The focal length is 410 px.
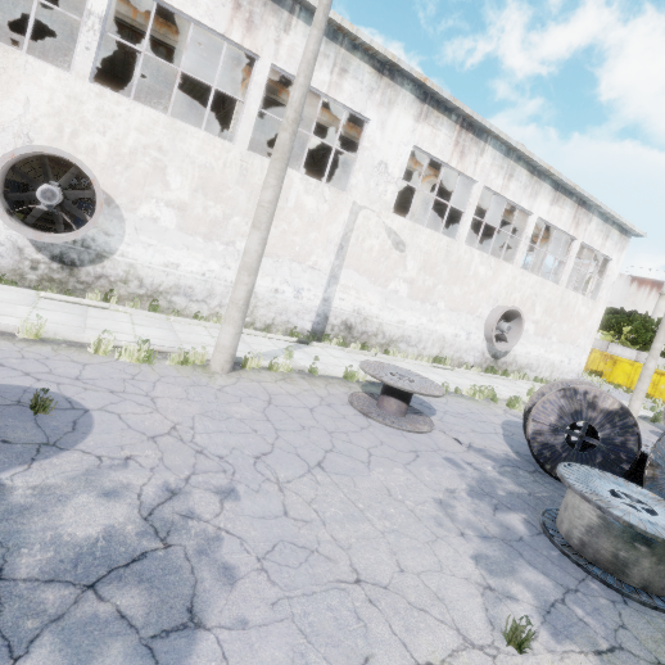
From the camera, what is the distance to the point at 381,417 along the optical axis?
29.5ft

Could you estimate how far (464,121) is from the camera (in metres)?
15.4

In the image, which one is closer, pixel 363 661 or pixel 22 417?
pixel 363 661

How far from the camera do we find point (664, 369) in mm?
34573

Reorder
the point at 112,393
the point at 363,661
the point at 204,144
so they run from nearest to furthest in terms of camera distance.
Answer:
the point at 363,661 < the point at 112,393 < the point at 204,144

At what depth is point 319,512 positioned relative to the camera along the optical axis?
513 cm

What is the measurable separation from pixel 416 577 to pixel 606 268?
24.9m

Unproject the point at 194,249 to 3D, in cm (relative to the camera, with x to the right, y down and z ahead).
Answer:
(-408, -251, 1231)

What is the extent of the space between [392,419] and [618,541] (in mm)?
4510

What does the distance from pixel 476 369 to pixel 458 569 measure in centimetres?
1529

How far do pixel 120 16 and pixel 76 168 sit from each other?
18.7 feet

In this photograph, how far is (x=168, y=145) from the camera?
11.2 meters

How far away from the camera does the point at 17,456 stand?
180 inches

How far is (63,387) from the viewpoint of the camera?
6333mm

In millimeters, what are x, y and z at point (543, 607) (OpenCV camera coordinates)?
(2331, 3001, 4617)

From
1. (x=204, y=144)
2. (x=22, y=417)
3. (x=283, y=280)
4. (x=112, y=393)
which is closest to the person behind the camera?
(x=22, y=417)

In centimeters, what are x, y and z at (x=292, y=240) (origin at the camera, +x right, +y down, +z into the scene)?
(-132, -311, 1361)

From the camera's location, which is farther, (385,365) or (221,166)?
(221,166)

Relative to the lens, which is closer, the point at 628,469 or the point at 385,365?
the point at 628,469

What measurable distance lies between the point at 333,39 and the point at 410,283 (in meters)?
8.86

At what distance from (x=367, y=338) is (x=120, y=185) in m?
9.72

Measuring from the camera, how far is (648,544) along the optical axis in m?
5.31

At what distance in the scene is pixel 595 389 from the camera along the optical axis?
8.16 m
